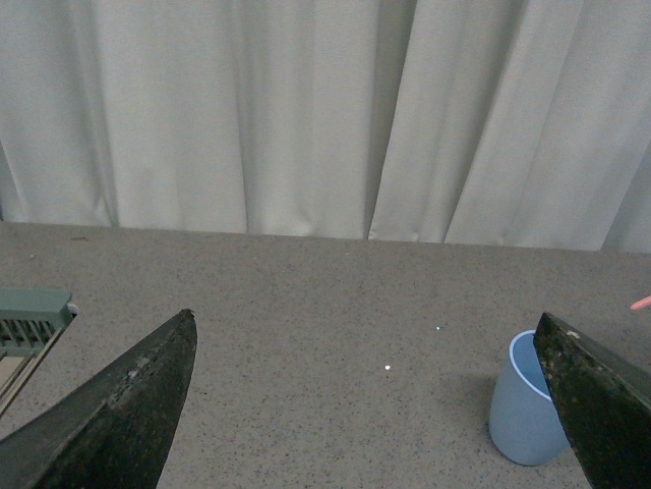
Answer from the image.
In the plane at right angles to the fingers, the tool must move to align with the blue cup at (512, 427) by 148 mm to the right and 233 mm down.
The distance from the camera to the blue cup is 341 mm.
